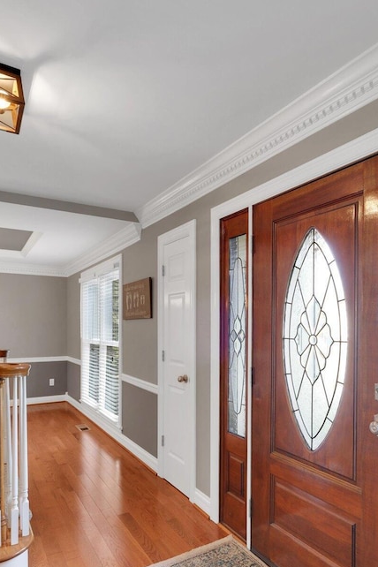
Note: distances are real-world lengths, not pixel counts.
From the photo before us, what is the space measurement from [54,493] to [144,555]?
51.0 inches

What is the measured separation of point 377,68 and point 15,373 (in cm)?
225

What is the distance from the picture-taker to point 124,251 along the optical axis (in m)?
4.62

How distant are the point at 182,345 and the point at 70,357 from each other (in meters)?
4.32

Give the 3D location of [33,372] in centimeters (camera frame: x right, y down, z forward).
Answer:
(-263, 154, 677)

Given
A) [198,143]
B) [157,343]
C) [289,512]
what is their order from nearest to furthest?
[289,512] < [198,143] < [157,343]

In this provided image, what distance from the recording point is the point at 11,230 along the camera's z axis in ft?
17.5

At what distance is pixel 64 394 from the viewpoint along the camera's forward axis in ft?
23.1

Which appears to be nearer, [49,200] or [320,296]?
[320,296]

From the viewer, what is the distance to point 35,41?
5.74 ft

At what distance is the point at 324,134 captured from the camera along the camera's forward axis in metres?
2.00

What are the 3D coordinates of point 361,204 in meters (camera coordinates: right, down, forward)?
(0.77, -0.35, 1.74)

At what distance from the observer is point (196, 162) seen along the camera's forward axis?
9.49ft

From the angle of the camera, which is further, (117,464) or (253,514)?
(117,464)

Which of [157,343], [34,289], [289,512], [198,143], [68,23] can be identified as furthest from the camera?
[34,289]

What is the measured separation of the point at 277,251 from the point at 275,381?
0.74m

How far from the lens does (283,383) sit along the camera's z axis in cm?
209

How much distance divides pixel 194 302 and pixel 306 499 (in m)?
1.62

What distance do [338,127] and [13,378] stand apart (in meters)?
2.15

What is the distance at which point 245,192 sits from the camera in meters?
2.56

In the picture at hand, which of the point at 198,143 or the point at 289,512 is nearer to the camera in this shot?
the point at 289,512

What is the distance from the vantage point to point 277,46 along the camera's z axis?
1.71m

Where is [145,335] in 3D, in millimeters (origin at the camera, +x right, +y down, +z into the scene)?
(-436, 540, 4001)
